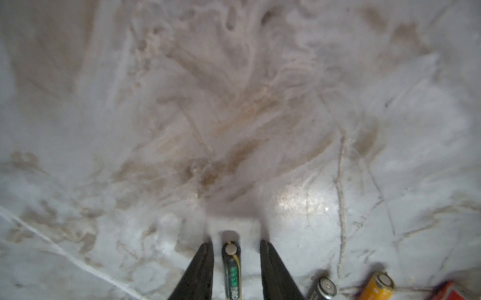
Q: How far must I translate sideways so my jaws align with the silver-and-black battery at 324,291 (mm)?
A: right by 52
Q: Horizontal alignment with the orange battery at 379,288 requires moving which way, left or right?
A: right
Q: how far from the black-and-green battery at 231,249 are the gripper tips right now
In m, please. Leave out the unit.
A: 0.007
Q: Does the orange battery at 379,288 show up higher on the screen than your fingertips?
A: no
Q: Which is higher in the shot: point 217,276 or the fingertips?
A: the fingertips
